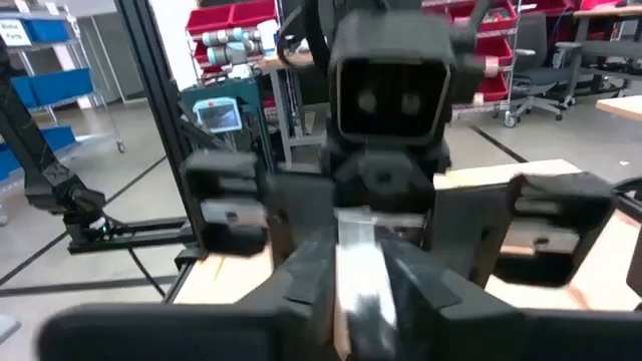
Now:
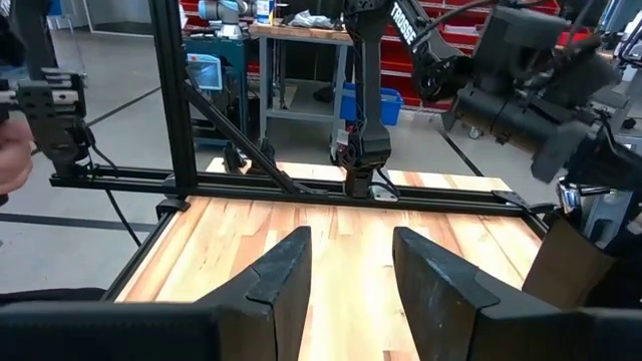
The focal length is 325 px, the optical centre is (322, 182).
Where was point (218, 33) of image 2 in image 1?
[230, 75]
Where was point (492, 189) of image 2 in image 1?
[556, 173]
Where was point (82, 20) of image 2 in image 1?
[115, 94]
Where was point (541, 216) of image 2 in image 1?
[631, 194]
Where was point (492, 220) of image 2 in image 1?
hidden
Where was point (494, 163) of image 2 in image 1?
[539, 149]
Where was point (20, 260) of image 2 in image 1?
hidden
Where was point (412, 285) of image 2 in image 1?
on the gripper
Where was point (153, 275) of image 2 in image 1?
hidden
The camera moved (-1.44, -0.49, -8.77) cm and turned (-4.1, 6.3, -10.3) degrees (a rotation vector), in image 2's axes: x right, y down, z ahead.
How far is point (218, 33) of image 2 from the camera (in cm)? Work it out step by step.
Match in image 1: (230, 75)
Lens distortion: small
Without the rotation = (230, 75) rotated by (4.1, -6.3, 10.3) degrees = (211, 25)
Disparity in y = 25 - 33 = -8 px, too small to triangulate
Estimated depth: about 228.8 cm
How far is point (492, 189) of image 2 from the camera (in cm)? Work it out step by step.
Match in image 1: (556, 173)
Lens distortion: small
Without the rotation = (556, 173) rotated by (4.1, -6.3, 10.3) degrees = (506, 187)
Disparity in x = 506 - 492 = 14 px
Pixels from centre = 506 - 322 = 184 px
Depth = (focal length * move right - pixels from centre * move ahead) / disparity = (325 * (-1.44) - 184 * (-8.77)) / 14 = (-468 - (-1613.68)) / 14 = 1145.68 / 14 = 81.8 cm
